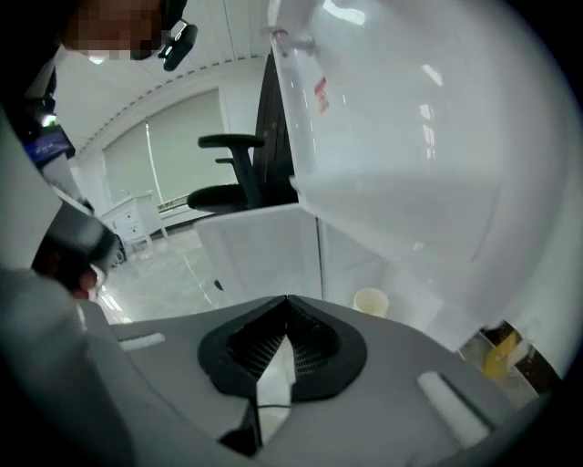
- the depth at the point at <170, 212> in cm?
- 212.4 centimeters
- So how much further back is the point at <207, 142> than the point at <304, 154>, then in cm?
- 18.8 centimeters
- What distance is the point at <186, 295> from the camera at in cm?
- 63.7 centimeters
